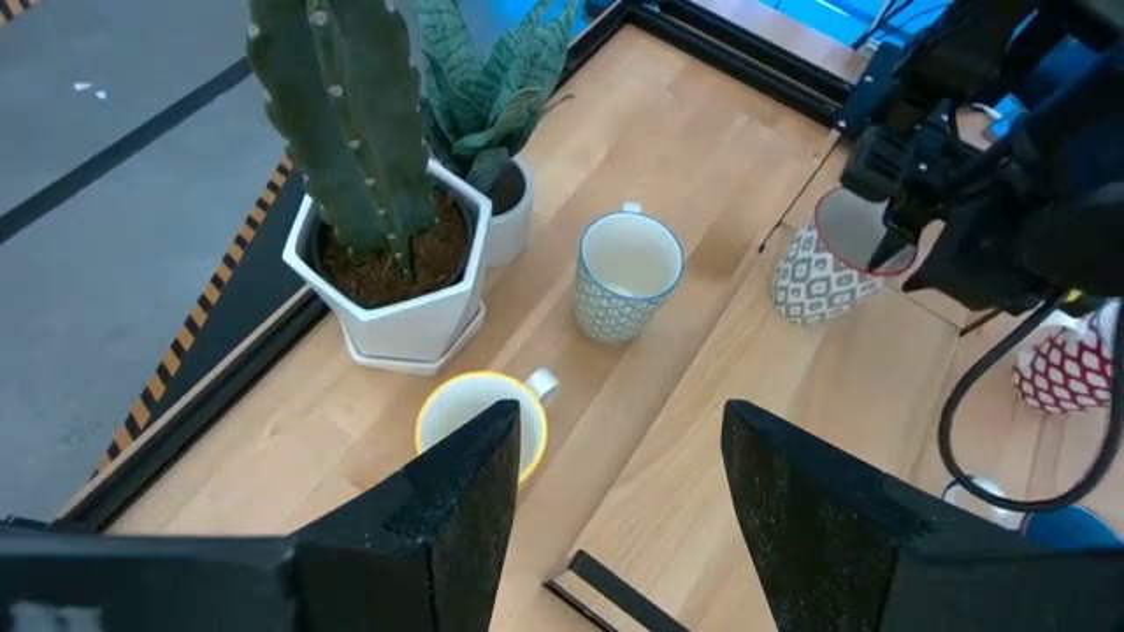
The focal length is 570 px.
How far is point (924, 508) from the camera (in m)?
0.064
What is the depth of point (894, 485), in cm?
7.0
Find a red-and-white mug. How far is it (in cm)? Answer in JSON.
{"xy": [1063, 371], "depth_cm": 52.1}
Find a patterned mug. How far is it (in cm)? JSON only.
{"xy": [812, 278], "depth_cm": 45.9}
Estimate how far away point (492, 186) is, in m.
0.515
